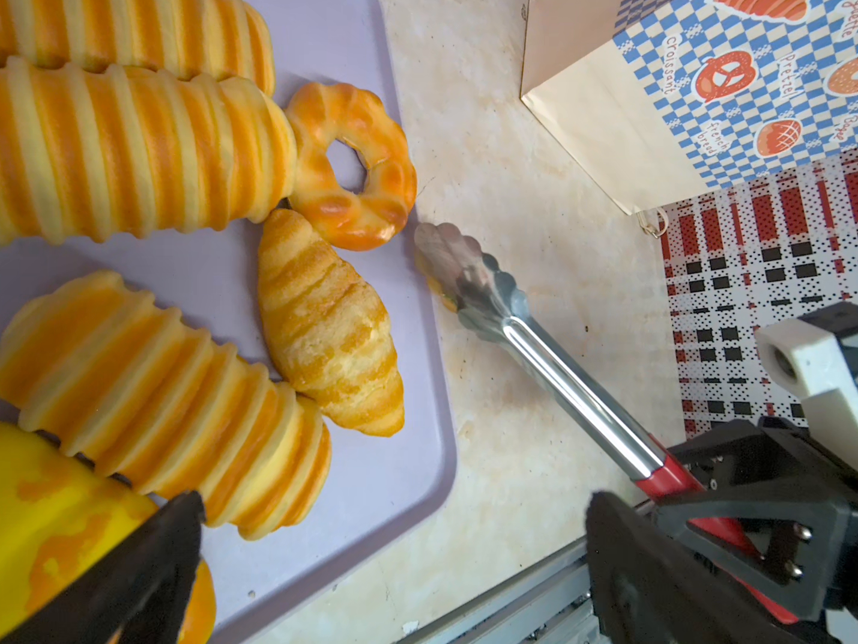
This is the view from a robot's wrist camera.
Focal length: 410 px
<question>If an outpainting tool extended the scene outward past the longer bread at (147, 399), away from the donut at (331, 113), which border would grow, left or right?</question>
<answer>left</answer>
<question>Which way, right or left in the camera view, would the donut at (331, 113) need to slide to close the horizontal gap with the longer bread at (147, 399)?</question>
<answer>left</answer>
